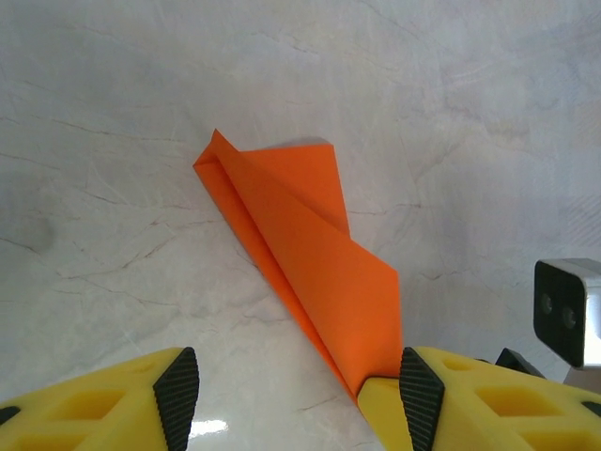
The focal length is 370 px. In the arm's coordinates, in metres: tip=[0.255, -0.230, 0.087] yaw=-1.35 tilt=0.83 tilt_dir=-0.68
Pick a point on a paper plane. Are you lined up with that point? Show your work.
Paper plane: pixel (310, 255)
Spot straight below the gripper: (182, 319)
Offset right in the picture ≈ 0.050 m
Offset up in the picture ≈ 0.025 m
Picture right, in the arm's axes = (cos(yaw), sin(yaw)) = (cos(-1.35), sin(-1.35)) = (0.219, -0.976)
Picture up, in the arm's axes = (-sin(yaw), cos(yaw)) = (0.976, 0.219)
Move = offset right × picture right + offset up × picture up = 0.050 × (0.219, -0.976) + 0.025 × (0.976, 0.219) = (0.035, -0.043) m
Target = tip + move = (0.255, -0.230) + (0.035, -0.043) = (0.290, -0.273) m
Length of the move = √(0.035² + (-0.043)²) = 0.055 m
Lined up (within 0.02 m)? 0.055 ≥ 0.02, so no
